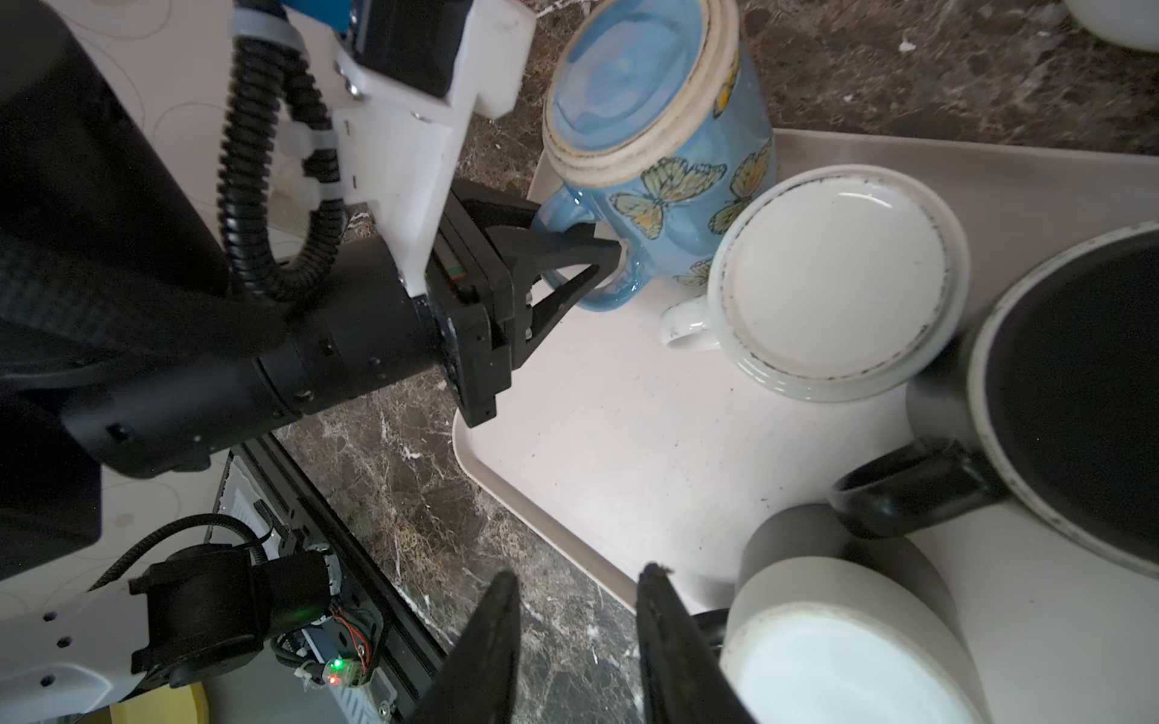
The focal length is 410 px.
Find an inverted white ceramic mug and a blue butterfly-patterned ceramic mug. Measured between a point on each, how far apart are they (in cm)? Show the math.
Inverted white ceramic mug: at (833, 276), depth ≈ 14.2 cm
Blue butterfly-patterned ceramic mug: at (664, 125), depth ≈ 14.2 cm
Offset across the image ≈ 7.8 cm
Depth offset = 14.2 - 14.2 = 0.0 cm
Straight-line distance = sqrt(offset across the image^2 + depth offset^2) = sqrt(7.8^2 + 0.0^2) = 7.8 cm
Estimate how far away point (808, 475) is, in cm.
20.9
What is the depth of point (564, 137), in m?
0.166
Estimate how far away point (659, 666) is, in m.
0.070
